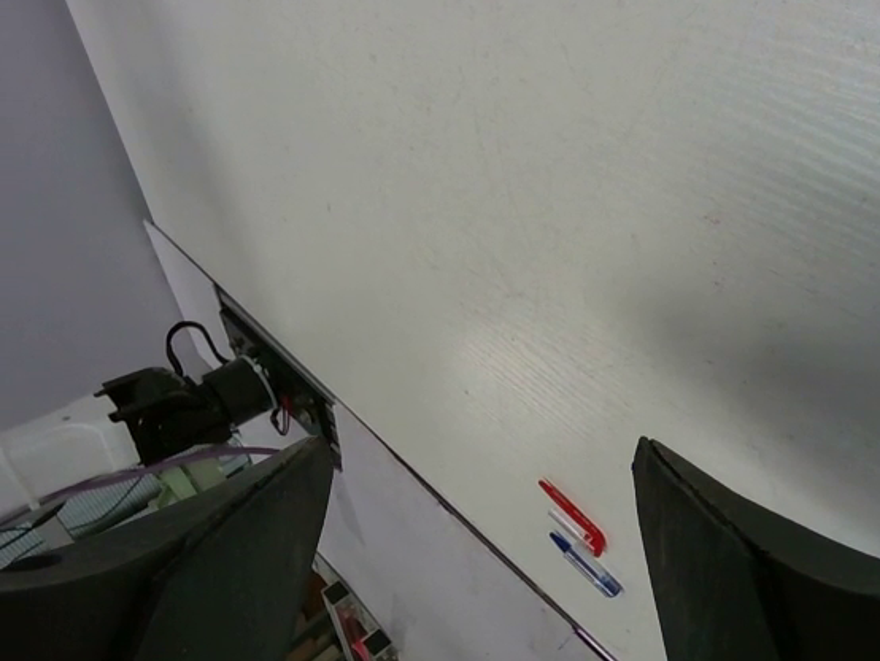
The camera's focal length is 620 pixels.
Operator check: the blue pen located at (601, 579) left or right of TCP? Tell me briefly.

right

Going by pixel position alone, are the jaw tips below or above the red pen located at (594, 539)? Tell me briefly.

In the shot, the jaw tips are above the red pen located at (594, 539).

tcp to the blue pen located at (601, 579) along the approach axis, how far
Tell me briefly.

5.4 cm forward.

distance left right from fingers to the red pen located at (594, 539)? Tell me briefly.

5.2 cm to the right, approximately.

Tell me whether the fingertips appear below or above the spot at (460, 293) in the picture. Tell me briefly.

In the picture, the fingertips are below the spot at (460, 293).

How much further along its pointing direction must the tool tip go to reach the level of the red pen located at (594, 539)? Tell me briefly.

About 6.4 cm along the axis.

